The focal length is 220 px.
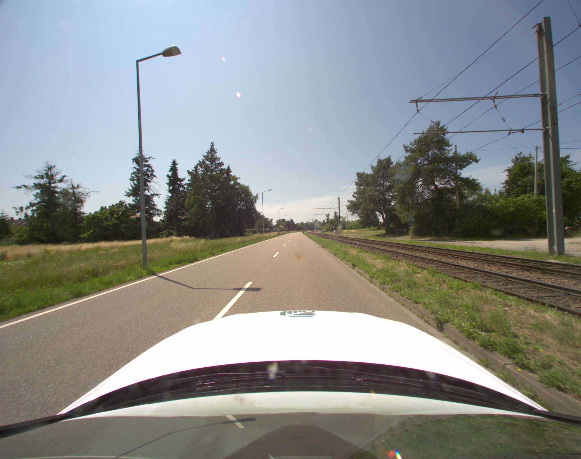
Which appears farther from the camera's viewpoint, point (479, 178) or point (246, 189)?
point (246, 189)

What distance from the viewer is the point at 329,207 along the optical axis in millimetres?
60519

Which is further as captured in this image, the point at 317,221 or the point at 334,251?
the point at 317,221

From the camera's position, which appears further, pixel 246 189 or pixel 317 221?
pixel 246 189

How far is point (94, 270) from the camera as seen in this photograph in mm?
7456

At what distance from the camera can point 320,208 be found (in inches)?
2373

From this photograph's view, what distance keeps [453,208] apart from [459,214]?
3.76 feet

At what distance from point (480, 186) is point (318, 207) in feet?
119

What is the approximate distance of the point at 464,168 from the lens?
26.8m

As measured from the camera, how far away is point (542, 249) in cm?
1009

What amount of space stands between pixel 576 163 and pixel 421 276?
38.2m

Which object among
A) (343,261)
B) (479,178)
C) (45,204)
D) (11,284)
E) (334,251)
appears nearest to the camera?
(11,284)

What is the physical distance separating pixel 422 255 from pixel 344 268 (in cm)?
665

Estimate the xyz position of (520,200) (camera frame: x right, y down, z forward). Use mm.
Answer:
(24515, -2923, 23560)

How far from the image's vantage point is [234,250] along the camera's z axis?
55.5 feet

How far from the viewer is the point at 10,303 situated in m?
4.31

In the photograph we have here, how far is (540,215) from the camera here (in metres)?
24.2

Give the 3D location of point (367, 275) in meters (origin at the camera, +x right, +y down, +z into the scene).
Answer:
(2.23, 1.42, 6.60)

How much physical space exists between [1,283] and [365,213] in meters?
51.9

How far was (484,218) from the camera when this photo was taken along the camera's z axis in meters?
25.3

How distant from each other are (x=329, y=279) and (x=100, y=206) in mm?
61791

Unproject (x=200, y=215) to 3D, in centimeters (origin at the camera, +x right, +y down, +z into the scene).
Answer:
(-2091, -288, 4839)

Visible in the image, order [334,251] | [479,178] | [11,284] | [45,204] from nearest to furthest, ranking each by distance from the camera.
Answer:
[11,284] < [334,251] < [479,178] < [45,204]
